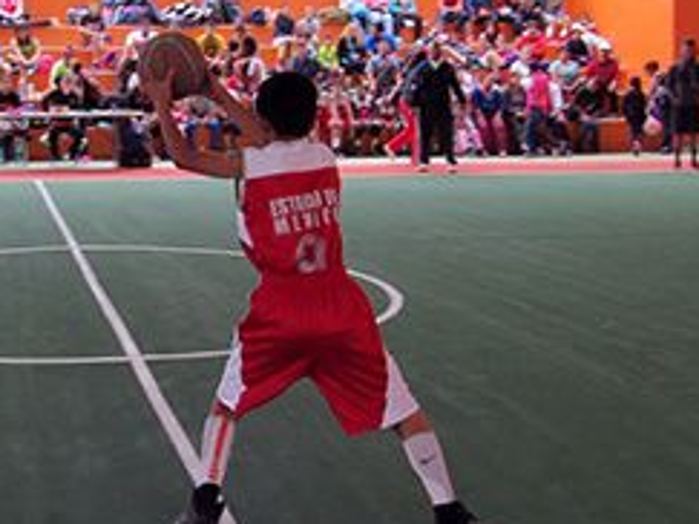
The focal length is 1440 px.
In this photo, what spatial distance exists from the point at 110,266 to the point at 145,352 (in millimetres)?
3420

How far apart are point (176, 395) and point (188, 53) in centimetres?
246

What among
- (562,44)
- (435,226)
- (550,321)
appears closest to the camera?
(550,321)

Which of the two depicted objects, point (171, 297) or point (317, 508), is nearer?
point (317, 508)

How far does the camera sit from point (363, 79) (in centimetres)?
2559

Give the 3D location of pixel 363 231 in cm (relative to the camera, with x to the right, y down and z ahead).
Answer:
(12, -27, 1309)

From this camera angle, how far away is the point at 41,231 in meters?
13.2

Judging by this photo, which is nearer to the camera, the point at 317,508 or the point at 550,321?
the point at 317,508

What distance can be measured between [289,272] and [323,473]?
117 cm

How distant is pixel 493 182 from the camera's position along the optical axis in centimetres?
1875

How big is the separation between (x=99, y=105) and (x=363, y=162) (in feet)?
14.2

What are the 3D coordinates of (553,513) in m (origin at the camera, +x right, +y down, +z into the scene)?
(0.68, 0.85, 4.99)

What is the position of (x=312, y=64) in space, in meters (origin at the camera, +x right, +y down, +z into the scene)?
(-0.66, -3.46, 25.37)

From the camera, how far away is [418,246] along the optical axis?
476 inches

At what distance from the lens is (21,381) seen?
6813mm

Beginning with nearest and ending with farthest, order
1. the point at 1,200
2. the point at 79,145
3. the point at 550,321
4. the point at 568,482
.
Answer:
the point at 568,482, the point at 550,321, the point at 1,200, the point at 79,145

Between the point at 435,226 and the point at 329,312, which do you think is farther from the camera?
the point at 435,226

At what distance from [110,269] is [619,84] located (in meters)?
18.1

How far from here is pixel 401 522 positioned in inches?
191

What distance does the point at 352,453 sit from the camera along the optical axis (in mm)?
5661

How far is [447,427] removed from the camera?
6104mm

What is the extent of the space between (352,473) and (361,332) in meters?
1.05

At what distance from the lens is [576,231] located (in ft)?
43.4
